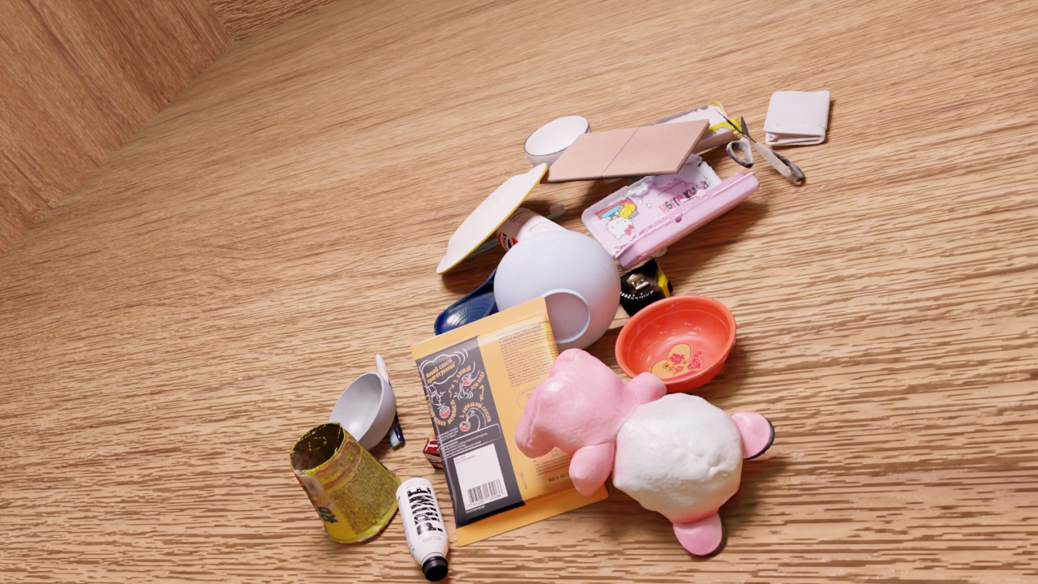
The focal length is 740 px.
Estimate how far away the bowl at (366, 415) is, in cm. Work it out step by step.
Edge pixels: (388, 383), (349, 434)
Real span ≈ 7.9 cm
Apparent span = √((388 - 349)² + (434 - 383)²) = 64 px
Distance from the camera = focal length · real span / apparent span = 740 · 7.9 / 64 = 91.3 cm
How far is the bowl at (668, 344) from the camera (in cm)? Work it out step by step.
Edge pixels: (615, 344), (734, 344)
Real span ≈ 12.8 cm
Apparent span = 734 - 615 = 119 px
Distance from the camera = focal length · real span / apparent span = 740 · 12.8 / 119 = 79.6 cm
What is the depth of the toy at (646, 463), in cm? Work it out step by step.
Edge pixels: (533, 392), (738, 492)
Real span ≈ 21.0 cm
Apparent span = √((738 - 533)² + (492 - 392)²) = 228 px
Distance from the camera = focal length · real span / apparent span = 740 · 21.0 / 228 = 68.2 cm
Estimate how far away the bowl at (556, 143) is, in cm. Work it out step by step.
Edge pixels: (531, 162), (582, 116)
Real span ≈ 11.3 cm
Apparent span = √((582 - 531)² + (162 - 116)²) = 69 px
Distance from the camera = focal length · real span / apparent span = 740 · 11.3 / 69 = 121.2 cm
